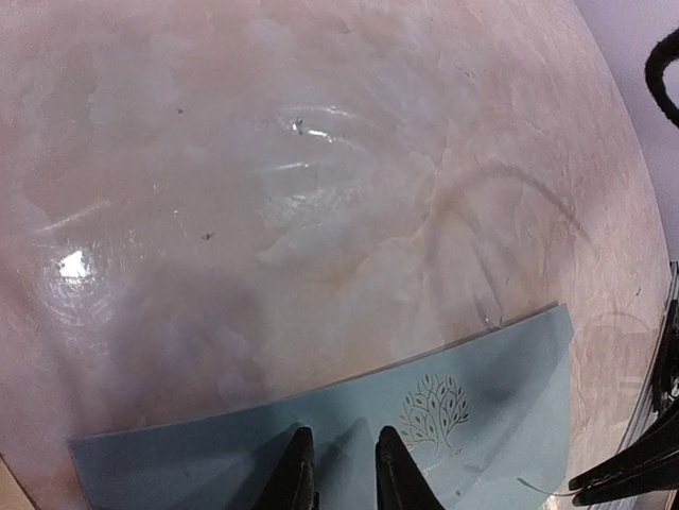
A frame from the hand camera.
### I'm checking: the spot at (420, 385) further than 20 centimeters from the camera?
No.

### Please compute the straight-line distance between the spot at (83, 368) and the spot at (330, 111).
Approximately 10.7 centimeters.

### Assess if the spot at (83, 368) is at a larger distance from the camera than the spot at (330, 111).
No.

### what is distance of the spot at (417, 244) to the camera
Approximately 13.1 centimeters.

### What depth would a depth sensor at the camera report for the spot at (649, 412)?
Approximately 29.4 centimeters.

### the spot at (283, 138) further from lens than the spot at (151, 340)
Yes.

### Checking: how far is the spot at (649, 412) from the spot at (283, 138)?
Approximately 46.0 centimeters.

